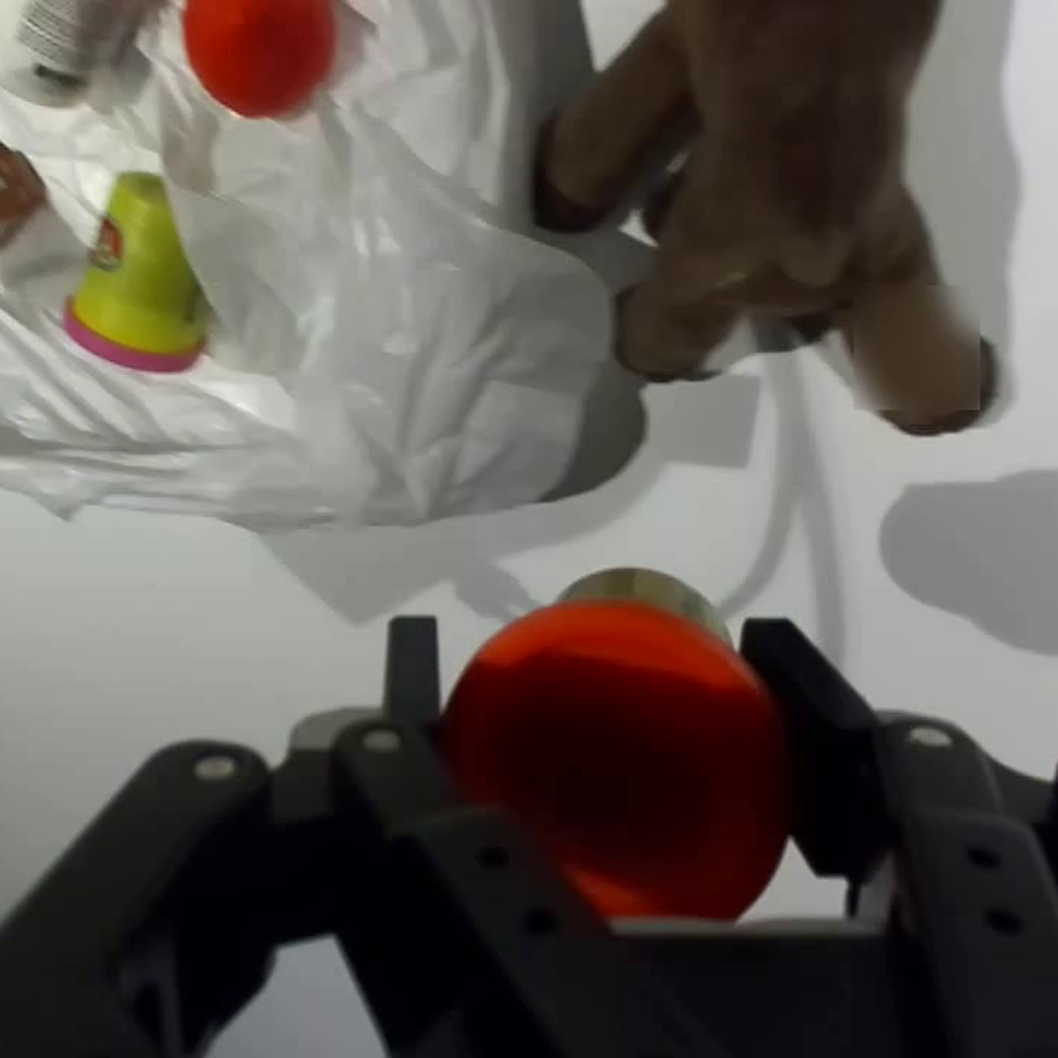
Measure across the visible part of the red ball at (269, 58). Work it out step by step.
Physical size ≈ 3.9 cm
Endpoints: (190, 58), (332, 58)
Size in pixels = 332 - 190 = 142 px
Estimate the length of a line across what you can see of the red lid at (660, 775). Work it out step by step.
Physical size ≈ 4.7 cm
Endpoints: (499, 633), (772, 873)
Size in pixels = √((772 - 499)² + (873 - 633)²) = 363 px
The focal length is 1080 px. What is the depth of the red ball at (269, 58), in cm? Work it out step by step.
Distance from the camera = focal length × physical size / size in pixels = 1080 × 3.9 / 142 = 29.7 cm
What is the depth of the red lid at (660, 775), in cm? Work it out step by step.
Distance from the camera = focal length × physical size / size in pixels = 1080 × 4.7 / 363 = 14.0 cm
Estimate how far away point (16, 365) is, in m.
0.415
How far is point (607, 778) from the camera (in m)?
0.143
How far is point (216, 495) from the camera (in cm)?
37.9
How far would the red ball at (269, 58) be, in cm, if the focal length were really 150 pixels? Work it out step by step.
Distance from the camera = focal length × physical size / size in pixels = 150 × 3.9 / 142 = 4.1 cm
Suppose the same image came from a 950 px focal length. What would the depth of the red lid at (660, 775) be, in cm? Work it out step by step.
Distance from the camera = focal length × physical size / size in pixels = 950 × 4.7 / 363 = 12.3 cm
